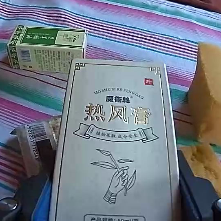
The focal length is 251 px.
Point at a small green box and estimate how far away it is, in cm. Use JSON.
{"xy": [48, 49], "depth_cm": 21.4}
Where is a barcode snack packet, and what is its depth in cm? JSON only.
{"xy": [36, 139], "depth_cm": 16.8}
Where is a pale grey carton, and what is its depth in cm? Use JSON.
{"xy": [117, 131], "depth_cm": 11.0}
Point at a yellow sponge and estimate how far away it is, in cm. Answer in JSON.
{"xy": [219, 98], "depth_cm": 16.6}
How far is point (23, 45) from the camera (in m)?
0.211
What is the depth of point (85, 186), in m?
0.094
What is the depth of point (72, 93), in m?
0.122
